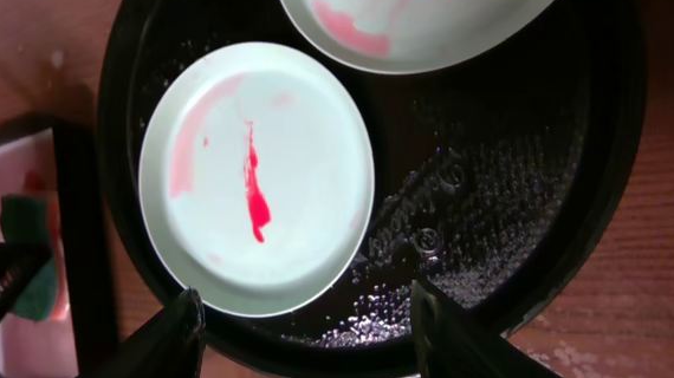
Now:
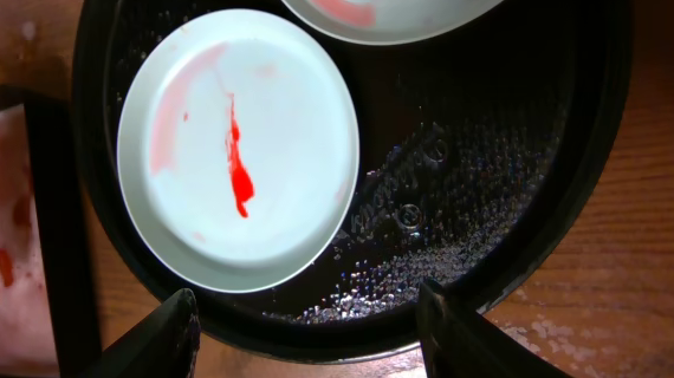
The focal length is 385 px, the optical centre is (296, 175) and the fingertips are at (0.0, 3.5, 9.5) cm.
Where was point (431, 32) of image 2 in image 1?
[447, 61]
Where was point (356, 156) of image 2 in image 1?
[371, 183]
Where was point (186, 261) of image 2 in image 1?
[203, 284]
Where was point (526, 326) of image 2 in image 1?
[549, 353]
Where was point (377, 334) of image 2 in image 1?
[397, 359]
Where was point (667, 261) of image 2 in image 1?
out of view
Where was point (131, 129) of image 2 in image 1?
[153, 153]
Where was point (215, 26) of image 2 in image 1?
[234, 58]
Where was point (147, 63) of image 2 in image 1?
[170, 90]
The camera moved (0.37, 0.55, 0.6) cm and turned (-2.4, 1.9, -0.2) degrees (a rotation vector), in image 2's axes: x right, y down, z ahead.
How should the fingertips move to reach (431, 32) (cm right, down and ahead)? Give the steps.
Same point in image 1: (447, 61)
Lens distortion: small, but the point shifts too little to triangulate reliably
Depth ≈ 20.3 cm
Right of the camera = (x - centre x) × depth / focal length = (431 - 296) × 20.3 / 385 = 7.1 cm
Down from the camera = (y - centre y) × depth / focal length = (32 - 175) × 20.3 / 385 = -7.5 cm
Offset = (right, down, depth) - fingertips = (7.1, -7.5, 20.3) - (0.0, 3.5, 9.5) = (7.1, -11.0, 10.8) cm
Between the fingers? no
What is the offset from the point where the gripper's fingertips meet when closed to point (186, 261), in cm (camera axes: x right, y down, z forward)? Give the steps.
Same point in image 1: (203, 284)
Lens distortion: small
Corrected for the turn = (203, 284) rotated by (2.4, -1.9, 0.2) degrees = (190, 267)
Shift in y = 267 - 261 = 6 px, too small to triangulate
Depth ≈ 27.7 cm
Right of the camera = (x - centre x) × depth / focal length = (186 - 296) × 27.7 / 385 = -7.9 cm
Down from the camera = (y - centre y) × depth / focal length = (261 - 175) × 27.7 / 385 = 6.2 cm
Offset = (right, down, depth) - fingertips = (-7.9, 6.2, 27.7) - (0.0, 3.5, 9.5) = (-7.9, 2.7, 18.2) cm
Between the fingers? no
